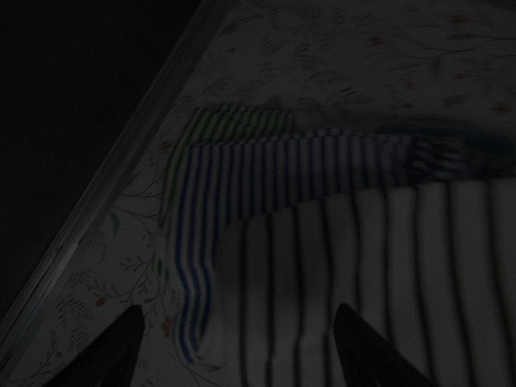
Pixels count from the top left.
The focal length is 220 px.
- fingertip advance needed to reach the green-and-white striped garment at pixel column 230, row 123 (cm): 17
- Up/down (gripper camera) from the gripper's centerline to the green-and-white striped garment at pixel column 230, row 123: up
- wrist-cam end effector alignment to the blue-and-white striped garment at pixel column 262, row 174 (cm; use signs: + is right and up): 2, 2
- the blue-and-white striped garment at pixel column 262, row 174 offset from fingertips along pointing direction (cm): 10
